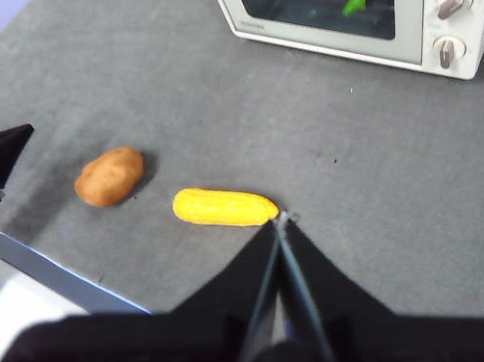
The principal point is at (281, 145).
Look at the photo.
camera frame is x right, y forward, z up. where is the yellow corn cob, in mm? -105, 527, -73
